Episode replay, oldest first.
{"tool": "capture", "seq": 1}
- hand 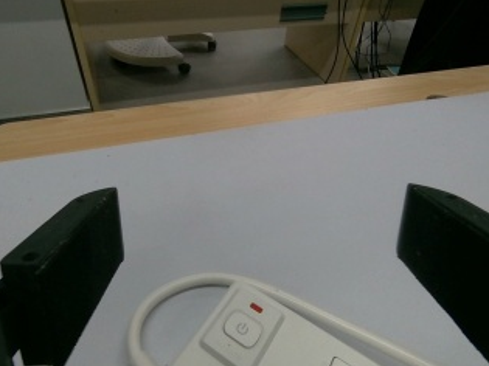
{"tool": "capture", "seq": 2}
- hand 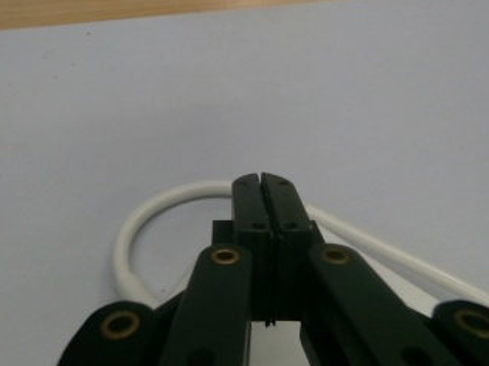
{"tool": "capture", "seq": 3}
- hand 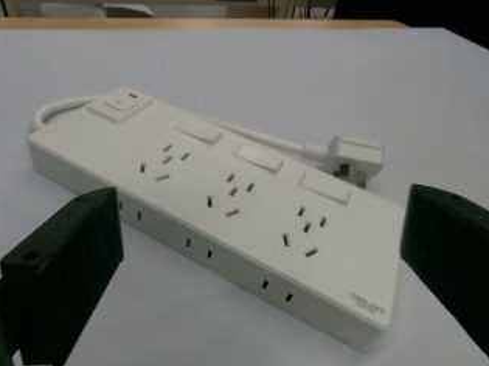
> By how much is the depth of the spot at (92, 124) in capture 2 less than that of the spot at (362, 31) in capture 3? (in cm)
35.4cm
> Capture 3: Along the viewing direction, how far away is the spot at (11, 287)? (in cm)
6.0cm
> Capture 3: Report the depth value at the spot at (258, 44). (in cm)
42.3cm
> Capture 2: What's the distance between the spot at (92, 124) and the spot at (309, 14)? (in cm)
19.2cm
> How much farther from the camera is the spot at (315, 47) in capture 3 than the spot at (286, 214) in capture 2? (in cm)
36.4cm
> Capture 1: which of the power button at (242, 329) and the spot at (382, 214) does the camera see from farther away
the spot at (382, 214)
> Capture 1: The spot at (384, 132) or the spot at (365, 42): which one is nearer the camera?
the spot at (384, 132)
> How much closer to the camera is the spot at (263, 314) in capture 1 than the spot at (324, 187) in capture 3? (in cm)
2.9cm
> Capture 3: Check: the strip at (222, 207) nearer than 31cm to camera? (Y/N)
Y
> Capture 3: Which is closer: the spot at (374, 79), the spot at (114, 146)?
the spot at (114, 146)
